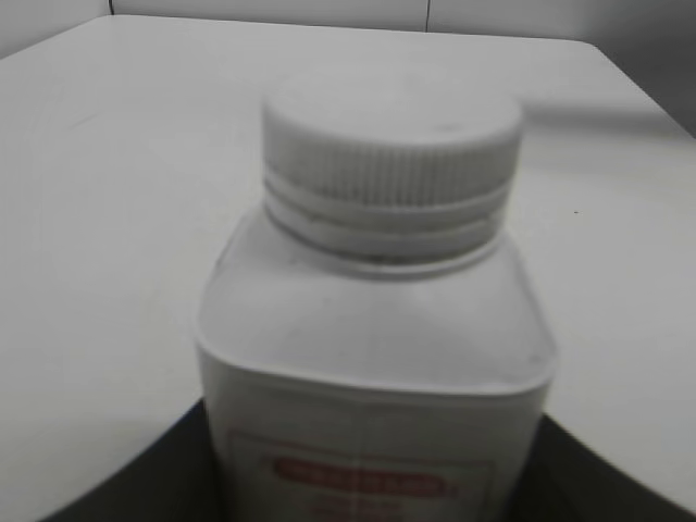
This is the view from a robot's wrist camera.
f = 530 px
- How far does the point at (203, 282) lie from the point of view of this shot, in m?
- 0.214 m
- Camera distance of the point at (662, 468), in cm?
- 16.2 cm
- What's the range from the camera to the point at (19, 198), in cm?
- 25.2 cm
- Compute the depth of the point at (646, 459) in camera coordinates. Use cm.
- 16.3 cm
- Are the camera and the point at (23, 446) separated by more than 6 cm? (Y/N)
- Y
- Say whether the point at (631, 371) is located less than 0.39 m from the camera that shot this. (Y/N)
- Y
